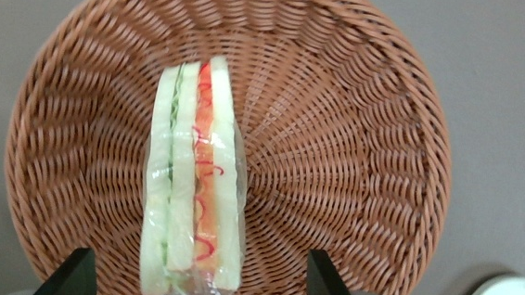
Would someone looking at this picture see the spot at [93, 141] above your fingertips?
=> Yep.
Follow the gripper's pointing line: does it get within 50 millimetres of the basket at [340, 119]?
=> Nope.
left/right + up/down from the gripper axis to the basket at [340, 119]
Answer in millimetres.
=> right by 95, then up by 50
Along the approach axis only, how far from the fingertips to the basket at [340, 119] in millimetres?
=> 114
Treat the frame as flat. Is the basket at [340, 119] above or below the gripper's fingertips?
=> Above.
